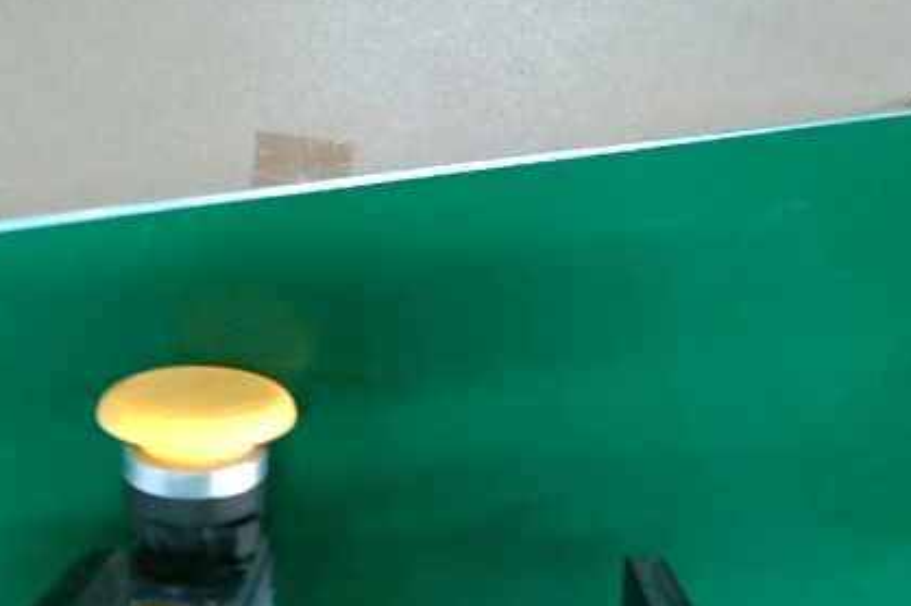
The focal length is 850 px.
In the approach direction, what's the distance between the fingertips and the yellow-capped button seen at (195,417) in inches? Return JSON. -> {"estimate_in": 0.4}
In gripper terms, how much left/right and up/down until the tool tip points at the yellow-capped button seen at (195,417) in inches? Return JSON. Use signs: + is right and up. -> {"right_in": -1.5, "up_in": 1.1}
